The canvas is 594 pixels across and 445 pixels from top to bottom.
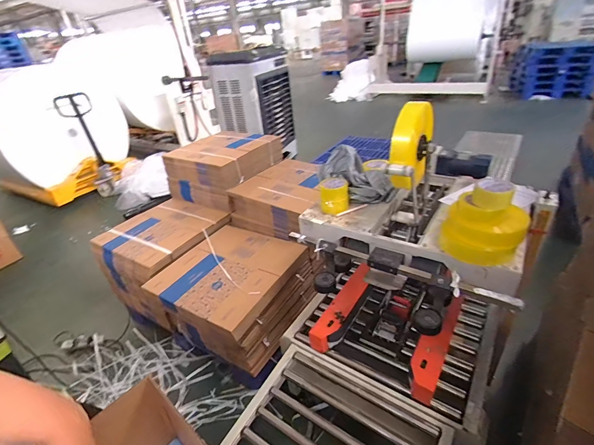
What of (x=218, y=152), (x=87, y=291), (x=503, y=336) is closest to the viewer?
(x=503, y=336)

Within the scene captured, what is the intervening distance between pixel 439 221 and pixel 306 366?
692 mm

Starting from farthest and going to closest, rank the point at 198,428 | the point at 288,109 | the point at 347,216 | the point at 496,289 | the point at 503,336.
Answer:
the point at 288,109 > the point at 198,428 > the point at 503,336 > the point at 347,216 > the point at 496,289

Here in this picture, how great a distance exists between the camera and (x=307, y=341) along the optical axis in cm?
123.8

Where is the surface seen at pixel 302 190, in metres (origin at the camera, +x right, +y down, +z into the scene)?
(0.029, -0.177, 1.773)

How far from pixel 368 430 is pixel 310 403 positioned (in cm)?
19.2

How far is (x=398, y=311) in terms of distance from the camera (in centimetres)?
129.3

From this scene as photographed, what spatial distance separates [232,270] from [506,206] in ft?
3.70

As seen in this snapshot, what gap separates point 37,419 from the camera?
47.7 centimetres

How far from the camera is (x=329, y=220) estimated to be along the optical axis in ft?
3.61

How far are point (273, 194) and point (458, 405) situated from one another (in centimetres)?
124.9

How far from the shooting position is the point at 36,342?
1907mm

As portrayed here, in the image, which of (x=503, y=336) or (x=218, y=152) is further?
(x=218, y=152)

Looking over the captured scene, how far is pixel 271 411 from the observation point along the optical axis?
104.3 cm

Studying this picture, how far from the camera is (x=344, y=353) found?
1.19 m

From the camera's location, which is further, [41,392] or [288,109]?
[288,109]

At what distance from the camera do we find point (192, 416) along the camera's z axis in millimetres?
1483

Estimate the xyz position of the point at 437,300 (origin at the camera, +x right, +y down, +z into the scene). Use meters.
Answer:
(0.409, 0.228, 0.921)

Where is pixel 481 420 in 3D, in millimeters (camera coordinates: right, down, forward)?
(546, 586, 938)

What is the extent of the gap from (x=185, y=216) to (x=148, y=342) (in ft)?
2.61

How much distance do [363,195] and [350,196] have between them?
49mm

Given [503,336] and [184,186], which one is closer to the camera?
[503,336]

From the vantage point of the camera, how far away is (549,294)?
4.844 feet
